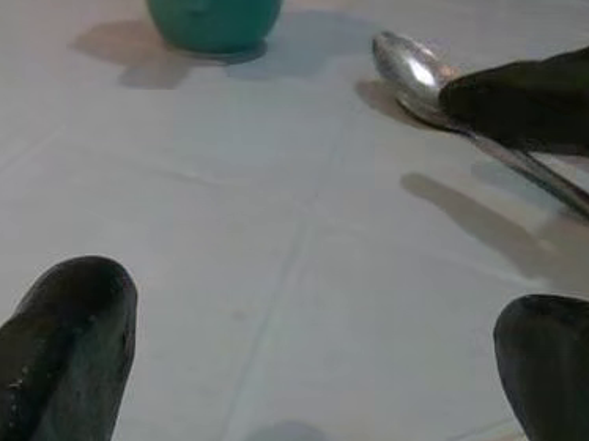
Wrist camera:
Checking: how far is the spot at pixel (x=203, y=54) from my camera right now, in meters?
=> About 0.343 meters.
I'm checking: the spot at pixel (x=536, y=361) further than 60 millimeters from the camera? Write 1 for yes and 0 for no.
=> 1
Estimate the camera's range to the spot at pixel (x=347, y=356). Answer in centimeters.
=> About 16.3 centimeters.
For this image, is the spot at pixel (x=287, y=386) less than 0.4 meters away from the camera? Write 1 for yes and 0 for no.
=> 1
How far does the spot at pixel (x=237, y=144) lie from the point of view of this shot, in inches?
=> About 10.2 inches.
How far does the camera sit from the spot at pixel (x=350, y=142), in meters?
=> About 0.271 meters.
